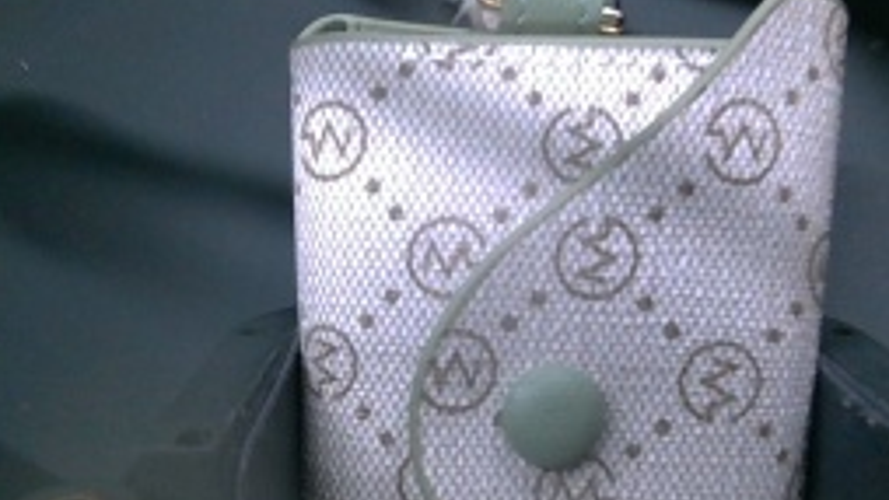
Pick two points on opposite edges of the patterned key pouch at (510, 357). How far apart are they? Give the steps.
Actual size ≈ 5.3 cm
Edge pixels: (304, 357), (815, 359)
Size in the image = √((815 − 304)² + (359 − 357)²) = 511 px
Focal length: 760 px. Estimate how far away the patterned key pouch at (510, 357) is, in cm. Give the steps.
Depth = focal length × actual size / size in the image = 760 × 5.3 / 511 = 7.9 cm
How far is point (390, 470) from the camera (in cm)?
7.9
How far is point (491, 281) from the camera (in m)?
0.075
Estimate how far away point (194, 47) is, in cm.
16.3
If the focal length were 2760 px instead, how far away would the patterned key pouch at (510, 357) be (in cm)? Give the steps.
Depth = focal length × actual size / size in the image = 2760 × 5.3 / 511 = 28.6 cm
